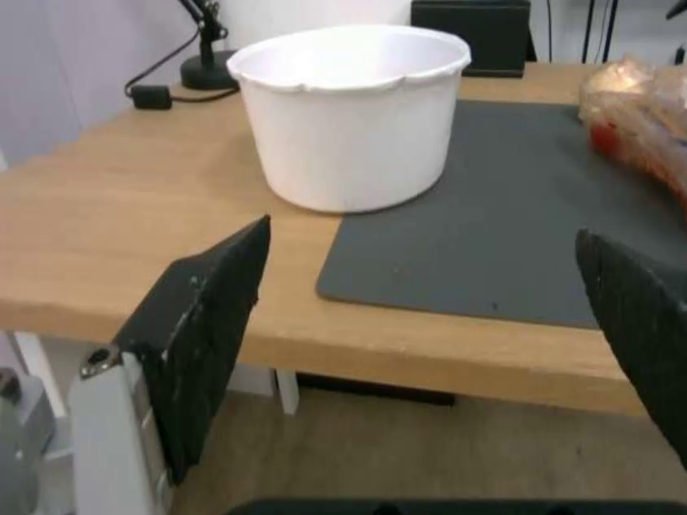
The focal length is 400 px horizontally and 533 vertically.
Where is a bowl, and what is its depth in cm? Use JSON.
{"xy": [351, 108], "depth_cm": 30.3}
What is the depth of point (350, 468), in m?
1.094
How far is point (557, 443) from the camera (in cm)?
111.1
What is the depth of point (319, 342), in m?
0.256
